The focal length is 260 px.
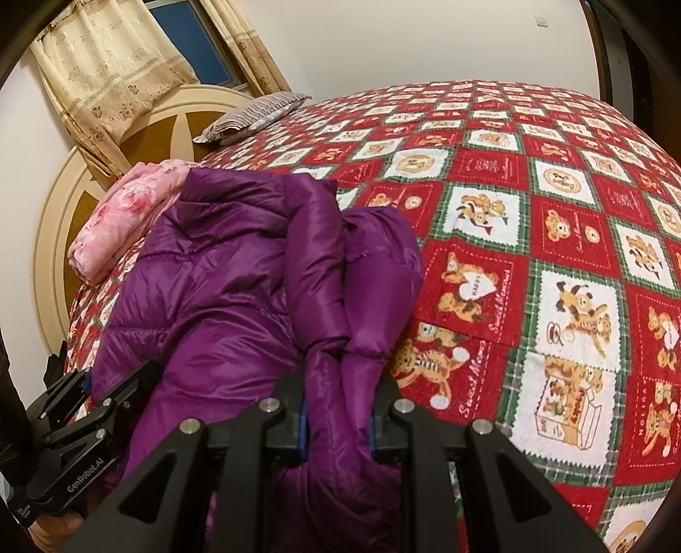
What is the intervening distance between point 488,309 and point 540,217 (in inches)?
4.79

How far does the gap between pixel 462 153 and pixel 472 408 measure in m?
0.304

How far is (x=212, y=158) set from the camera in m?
1.015

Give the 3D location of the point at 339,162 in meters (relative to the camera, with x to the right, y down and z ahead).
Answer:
(0.011, -0.212, 0.395)

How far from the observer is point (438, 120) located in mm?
395

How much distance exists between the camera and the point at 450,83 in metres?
0.700

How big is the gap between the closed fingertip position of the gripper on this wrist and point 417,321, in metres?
0.066

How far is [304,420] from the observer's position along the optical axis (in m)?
0.076

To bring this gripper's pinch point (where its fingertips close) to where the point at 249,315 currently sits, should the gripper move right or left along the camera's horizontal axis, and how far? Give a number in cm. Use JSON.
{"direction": "left", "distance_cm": 4.5}

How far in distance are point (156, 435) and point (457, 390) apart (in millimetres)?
161

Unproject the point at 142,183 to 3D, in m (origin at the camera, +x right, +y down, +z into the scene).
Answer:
(-0.615, -0.348, 0.625)

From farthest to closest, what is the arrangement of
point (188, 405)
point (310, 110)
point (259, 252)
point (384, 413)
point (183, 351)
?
point (310, 110) → point (259, 252) → point (183, 351) → point (188, 405) → point (384, 413)

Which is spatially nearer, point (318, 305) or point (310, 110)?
point (318, 305)

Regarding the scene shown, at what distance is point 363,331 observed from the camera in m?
0.102

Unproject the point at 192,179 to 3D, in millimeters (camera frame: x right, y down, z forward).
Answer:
(-113, -89, 175)

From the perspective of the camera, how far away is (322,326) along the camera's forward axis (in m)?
0.104

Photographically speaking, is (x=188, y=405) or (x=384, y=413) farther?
(x=188, y=405)

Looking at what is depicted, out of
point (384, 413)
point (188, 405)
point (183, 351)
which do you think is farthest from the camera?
point (183, 351)

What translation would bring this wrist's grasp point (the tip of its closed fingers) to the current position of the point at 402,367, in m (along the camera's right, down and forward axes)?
(0.040, 0.009, 0.018)

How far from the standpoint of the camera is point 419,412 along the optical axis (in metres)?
0.072

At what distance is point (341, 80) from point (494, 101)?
5.459 feet

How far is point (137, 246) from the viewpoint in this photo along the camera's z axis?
570 mm

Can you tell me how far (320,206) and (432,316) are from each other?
0.098 metres

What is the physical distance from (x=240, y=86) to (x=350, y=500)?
6.430ft

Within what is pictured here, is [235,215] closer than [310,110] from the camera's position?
Yes

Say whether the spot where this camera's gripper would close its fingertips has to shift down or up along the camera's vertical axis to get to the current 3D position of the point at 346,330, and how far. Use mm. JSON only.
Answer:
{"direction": "up", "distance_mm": 21}

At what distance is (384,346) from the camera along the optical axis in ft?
0.326
